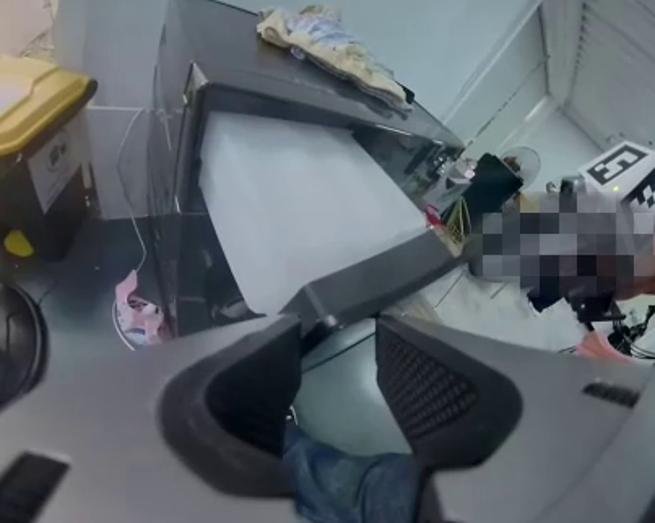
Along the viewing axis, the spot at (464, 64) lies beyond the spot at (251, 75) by 103 cm.
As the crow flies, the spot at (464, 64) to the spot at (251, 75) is 187 cm.
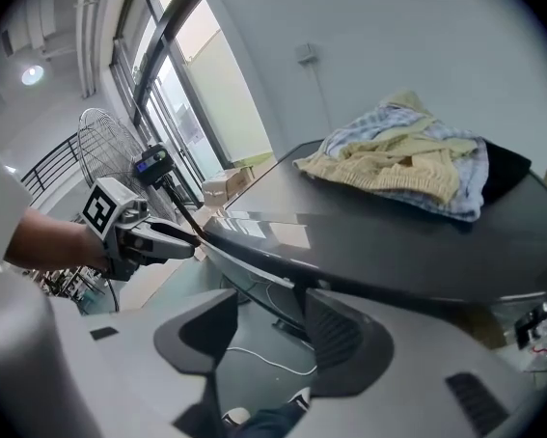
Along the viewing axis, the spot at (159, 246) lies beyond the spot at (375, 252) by 8 cm.
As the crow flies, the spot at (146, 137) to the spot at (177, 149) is 183 cm.
